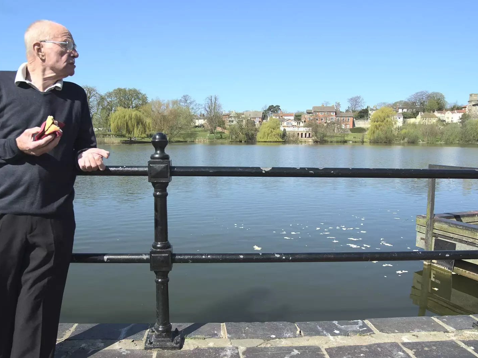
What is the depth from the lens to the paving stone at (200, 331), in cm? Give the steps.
Edges: (173, 326), (221, 326)
True size across the view ~ 29.4 cm
Size in pixels = 221 - 173 = 48 px
Focal length ~ 380 px
Depth = focal length * true size / size in pixels = 380 * 29.4 / 48 = 232.8 cm
